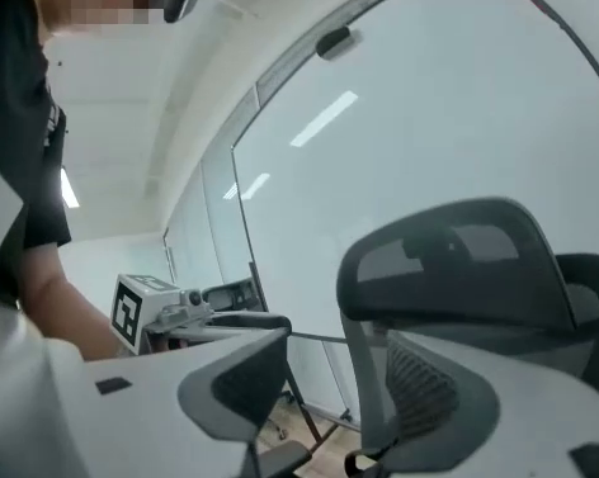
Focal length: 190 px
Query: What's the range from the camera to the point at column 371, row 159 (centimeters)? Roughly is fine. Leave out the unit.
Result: 40
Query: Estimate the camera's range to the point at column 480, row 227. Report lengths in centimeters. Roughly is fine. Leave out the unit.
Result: 16
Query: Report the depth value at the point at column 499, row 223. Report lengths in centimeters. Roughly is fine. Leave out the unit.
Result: 14
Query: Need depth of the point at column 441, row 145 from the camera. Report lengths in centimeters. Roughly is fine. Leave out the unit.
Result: 29
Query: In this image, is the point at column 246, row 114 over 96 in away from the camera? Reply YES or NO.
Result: NO
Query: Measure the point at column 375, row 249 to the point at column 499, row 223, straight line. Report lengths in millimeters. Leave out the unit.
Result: 191
